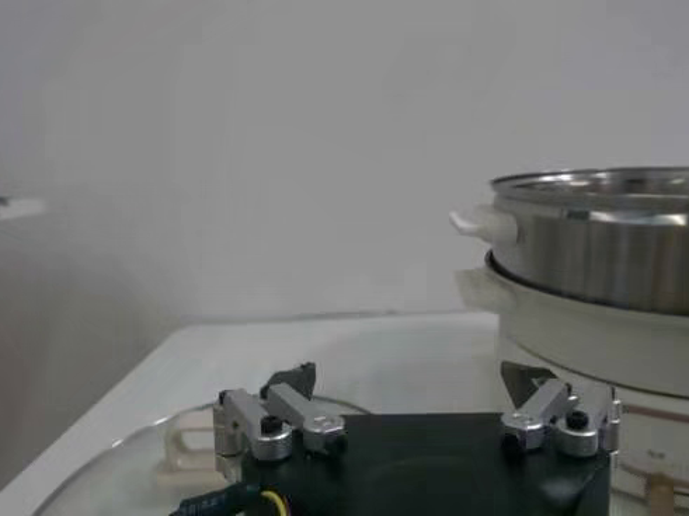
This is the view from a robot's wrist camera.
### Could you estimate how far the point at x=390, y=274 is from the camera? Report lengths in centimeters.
68.5

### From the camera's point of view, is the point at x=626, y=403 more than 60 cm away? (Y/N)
N

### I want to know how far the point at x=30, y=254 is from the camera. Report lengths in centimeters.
70.4

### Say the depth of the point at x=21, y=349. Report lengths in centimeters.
74.1

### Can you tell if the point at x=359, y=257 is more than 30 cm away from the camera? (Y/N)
Y

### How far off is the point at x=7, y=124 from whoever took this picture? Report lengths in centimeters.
66.1

